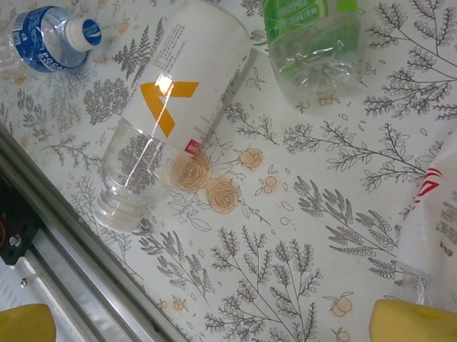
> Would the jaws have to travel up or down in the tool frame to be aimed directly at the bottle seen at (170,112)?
up
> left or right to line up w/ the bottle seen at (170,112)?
left
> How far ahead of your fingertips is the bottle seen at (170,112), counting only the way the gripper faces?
16.2 cm
